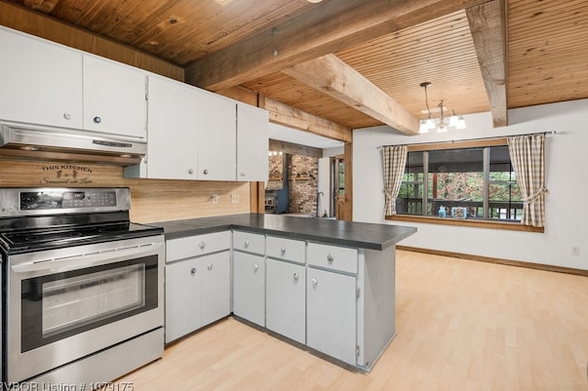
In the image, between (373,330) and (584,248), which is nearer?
(373,330)

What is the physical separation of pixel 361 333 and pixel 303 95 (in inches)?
118

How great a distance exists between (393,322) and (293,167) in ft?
29.4

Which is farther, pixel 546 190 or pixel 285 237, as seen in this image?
pixel 546 190

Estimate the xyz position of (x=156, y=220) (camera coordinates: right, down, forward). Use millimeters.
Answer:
(-1282, 236, 2722)

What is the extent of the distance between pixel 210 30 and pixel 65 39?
3.51ft

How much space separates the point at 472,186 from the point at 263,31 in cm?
466

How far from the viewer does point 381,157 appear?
593cm

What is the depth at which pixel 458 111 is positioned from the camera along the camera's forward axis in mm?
4825

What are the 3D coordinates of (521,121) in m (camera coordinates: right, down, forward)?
(3.54, -1.16, 4.54)

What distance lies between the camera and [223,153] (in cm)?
288

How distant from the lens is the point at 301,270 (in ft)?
7.23

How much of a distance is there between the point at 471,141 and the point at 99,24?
5283mm

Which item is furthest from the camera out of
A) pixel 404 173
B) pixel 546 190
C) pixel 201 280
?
pixel 404 173

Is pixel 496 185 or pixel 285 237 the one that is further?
pixel 496 185

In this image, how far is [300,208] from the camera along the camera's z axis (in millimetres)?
10845

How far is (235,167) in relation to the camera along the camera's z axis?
3004mm

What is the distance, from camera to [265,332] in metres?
2.49

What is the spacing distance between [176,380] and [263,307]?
0.80 meters

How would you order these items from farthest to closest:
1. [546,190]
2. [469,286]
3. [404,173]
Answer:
[404,173] → [546,190] → [469,286]

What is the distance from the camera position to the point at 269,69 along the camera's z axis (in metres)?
2.36

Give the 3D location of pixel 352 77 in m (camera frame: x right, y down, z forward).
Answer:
(0.63, -1.27, 3.14)

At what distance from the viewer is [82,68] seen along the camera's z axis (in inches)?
76.6
